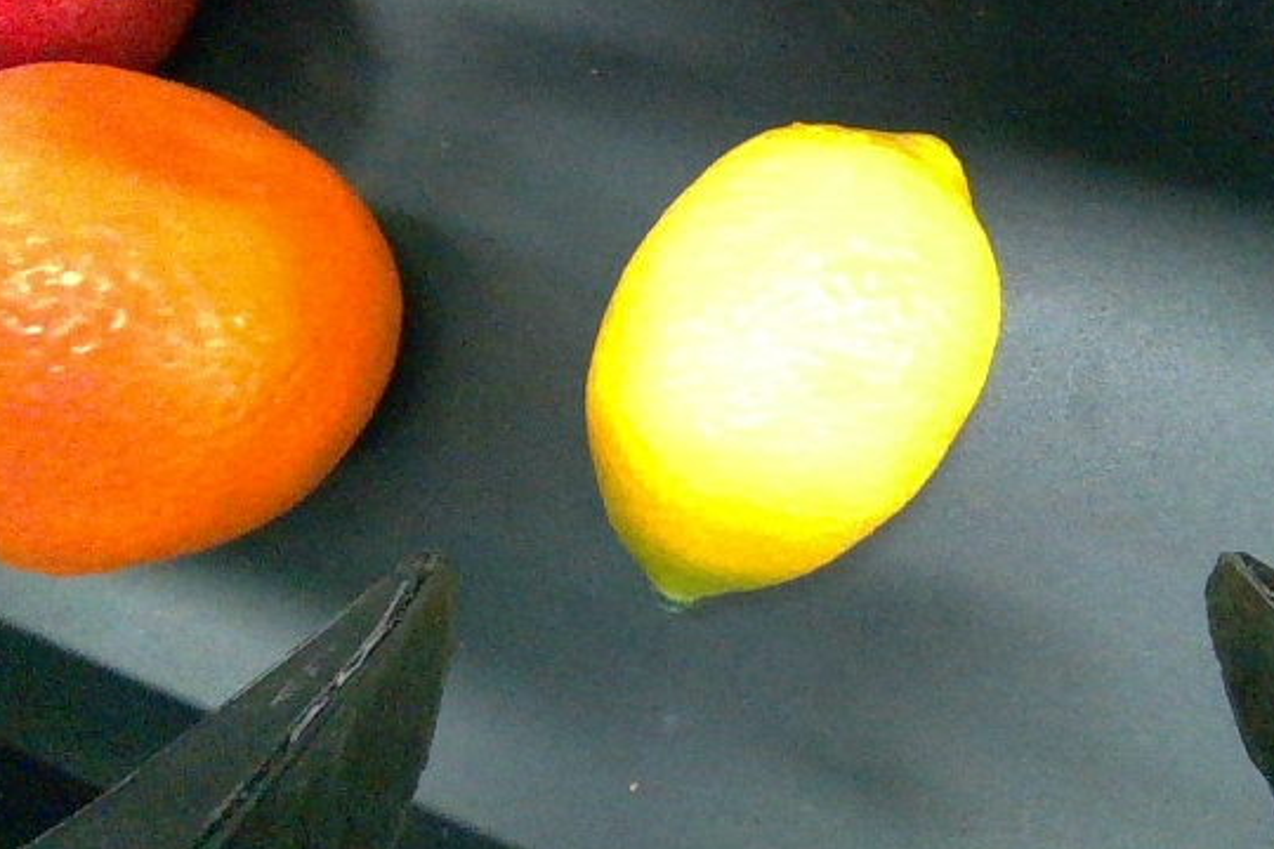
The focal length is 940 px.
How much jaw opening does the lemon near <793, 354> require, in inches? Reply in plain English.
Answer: The estimated width of the lemon near <793, 354> is 2.7 in.
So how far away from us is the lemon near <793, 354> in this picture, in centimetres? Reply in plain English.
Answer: Along the camera's viewing axis, the lemon near <793, 354> is 13.4 cm out.
